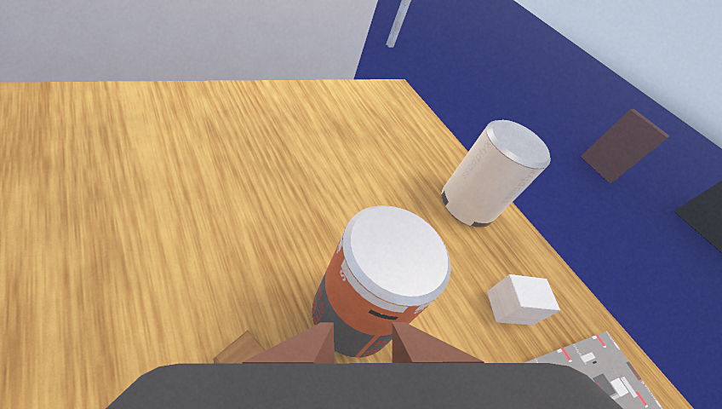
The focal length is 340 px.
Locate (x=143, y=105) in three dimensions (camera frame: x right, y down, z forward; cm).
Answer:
(-24.3, -11.1, 37.6)

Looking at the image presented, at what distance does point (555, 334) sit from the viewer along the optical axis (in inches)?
13.57

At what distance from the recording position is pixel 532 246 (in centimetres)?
41.9

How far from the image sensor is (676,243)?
1910 mm

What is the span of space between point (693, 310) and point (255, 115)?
84.21 inches

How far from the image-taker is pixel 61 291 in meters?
0.24

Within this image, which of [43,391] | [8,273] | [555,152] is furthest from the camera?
[555,152]

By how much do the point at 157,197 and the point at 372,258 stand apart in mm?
225

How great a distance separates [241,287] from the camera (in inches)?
11.02

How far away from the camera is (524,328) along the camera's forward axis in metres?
0.34

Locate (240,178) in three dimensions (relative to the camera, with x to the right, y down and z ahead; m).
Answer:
(-0.126, -0.027, 0.352)

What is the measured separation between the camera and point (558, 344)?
0.34 meters

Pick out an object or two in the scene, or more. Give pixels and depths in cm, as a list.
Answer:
- can (380, 278): 19.5 cm
- block (522, 300): 30.8 cm

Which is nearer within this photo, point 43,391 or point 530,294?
point 43,391

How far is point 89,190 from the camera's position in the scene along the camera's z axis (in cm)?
29.4

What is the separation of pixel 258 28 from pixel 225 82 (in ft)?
0.63

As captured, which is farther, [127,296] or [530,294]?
[530,294]

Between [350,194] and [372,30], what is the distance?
252.3 cm
